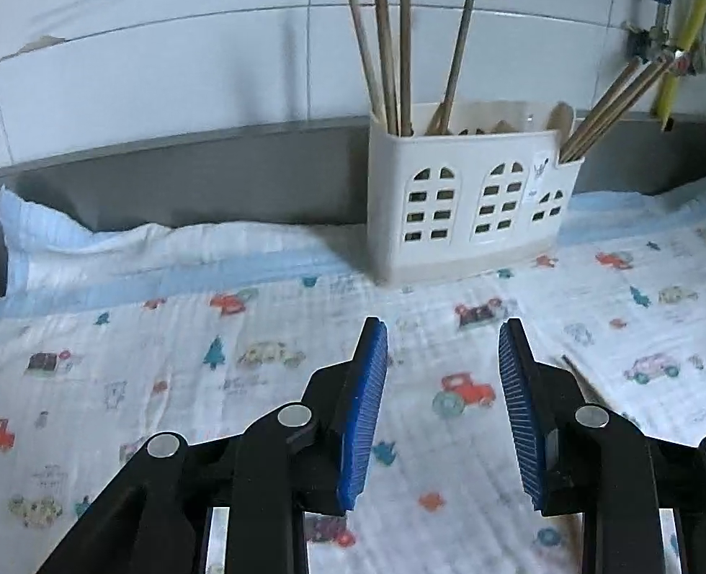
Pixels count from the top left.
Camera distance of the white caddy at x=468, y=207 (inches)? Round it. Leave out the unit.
13
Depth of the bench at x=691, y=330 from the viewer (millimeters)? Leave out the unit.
317
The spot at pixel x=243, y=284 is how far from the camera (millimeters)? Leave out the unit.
389
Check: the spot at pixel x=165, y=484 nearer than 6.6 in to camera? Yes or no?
yes
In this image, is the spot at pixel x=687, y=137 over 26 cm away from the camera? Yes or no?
yes
